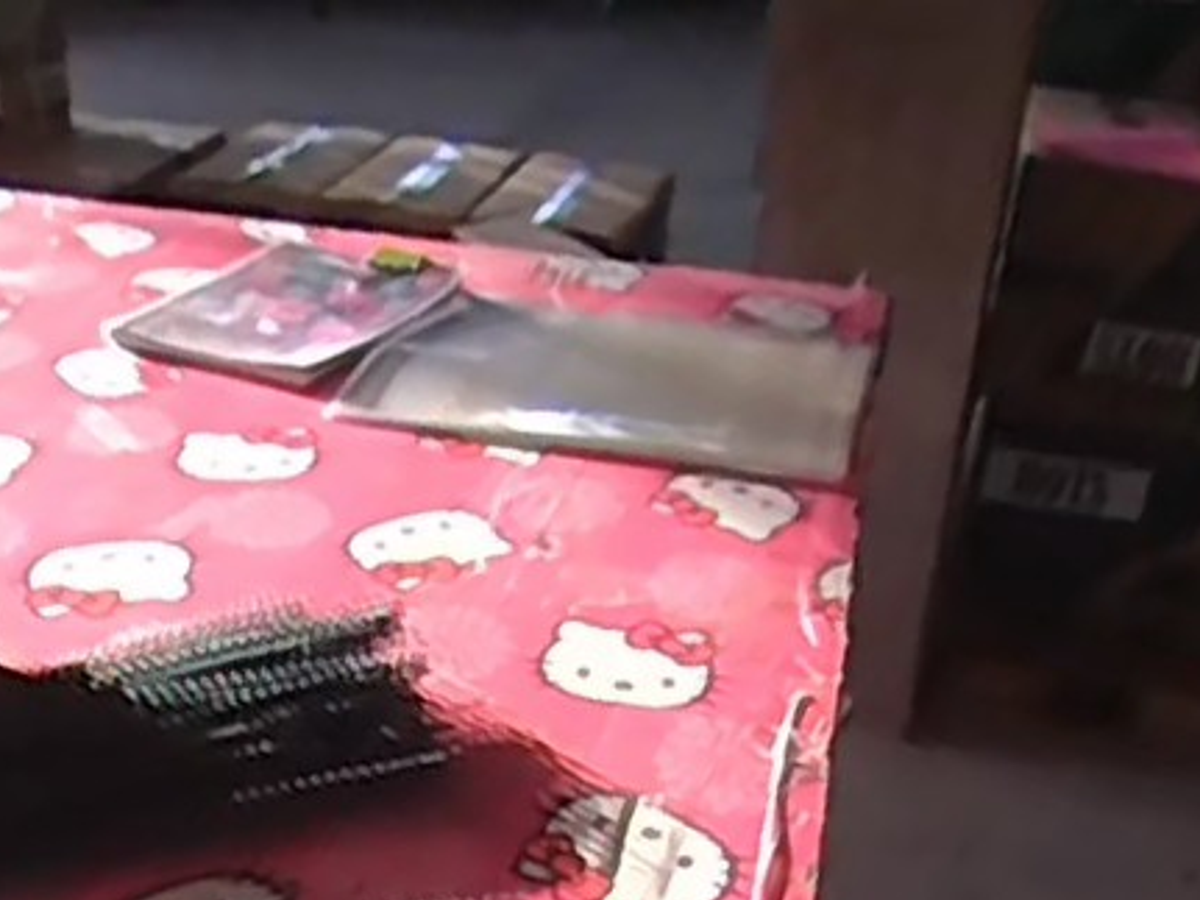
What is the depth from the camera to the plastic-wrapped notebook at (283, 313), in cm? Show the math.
Edge pixels: (112, 335), (457, 275)
Actual size across the view ≈ 24.0 cm
Size in pixels = √((457 - 112)² + (335 - 275)²) = 350 px
Focal length ≈ 1680 px
Depth = focal length × actual size / size in pixels = 1680 × 24.0 / 350 = 115.2 cm
